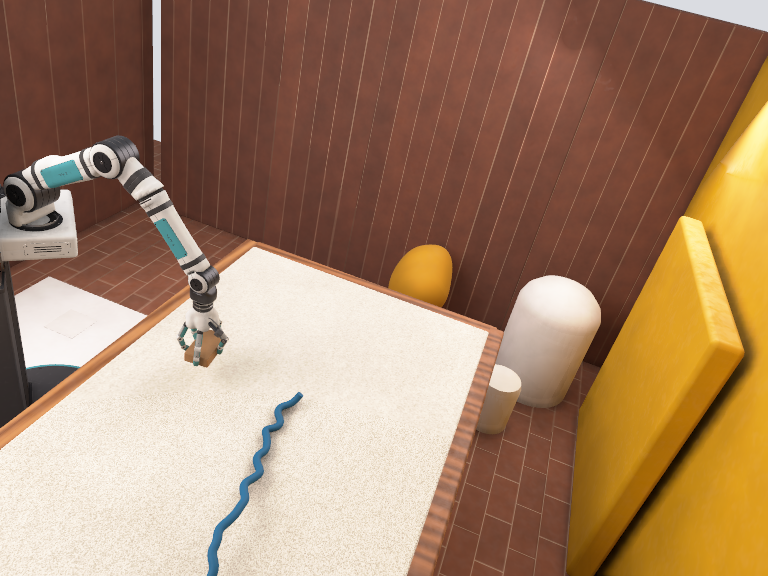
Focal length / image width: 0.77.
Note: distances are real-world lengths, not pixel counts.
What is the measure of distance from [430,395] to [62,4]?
2748 millimetres

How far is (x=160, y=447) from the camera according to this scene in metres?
1.64

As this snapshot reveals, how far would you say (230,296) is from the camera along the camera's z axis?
7.468 feet

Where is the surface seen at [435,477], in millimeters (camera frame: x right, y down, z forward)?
(151, 555, 1745)

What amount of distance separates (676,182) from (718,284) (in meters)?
1.12

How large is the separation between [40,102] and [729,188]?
3363 mm

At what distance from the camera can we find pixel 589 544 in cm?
228.0

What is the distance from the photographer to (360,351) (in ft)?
7.08

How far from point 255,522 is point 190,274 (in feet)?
2.29

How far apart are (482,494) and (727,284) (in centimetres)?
133.2

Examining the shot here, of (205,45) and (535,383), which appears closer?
(535,383)

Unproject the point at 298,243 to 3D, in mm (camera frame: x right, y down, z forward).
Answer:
(-568, -295, 3956)

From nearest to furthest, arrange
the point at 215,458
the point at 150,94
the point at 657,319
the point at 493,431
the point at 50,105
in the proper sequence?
the point at 215,458
the point at 657,319
the point at 493,431
the point at 50,105
the point at 150,94

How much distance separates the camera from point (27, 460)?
5.001 feet

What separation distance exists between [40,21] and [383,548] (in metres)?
2.98

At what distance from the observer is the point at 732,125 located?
2805 mm

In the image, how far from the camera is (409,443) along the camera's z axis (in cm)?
183.5

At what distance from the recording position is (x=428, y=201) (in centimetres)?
351.4

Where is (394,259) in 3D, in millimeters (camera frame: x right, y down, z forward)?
(66, -180, 3773)

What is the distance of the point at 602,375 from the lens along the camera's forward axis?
2997 millimetres

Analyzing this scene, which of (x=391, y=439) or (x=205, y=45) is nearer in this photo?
(x=391, y=439)

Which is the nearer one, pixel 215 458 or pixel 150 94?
pixel 215 458

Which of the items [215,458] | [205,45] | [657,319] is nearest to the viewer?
[215,458]
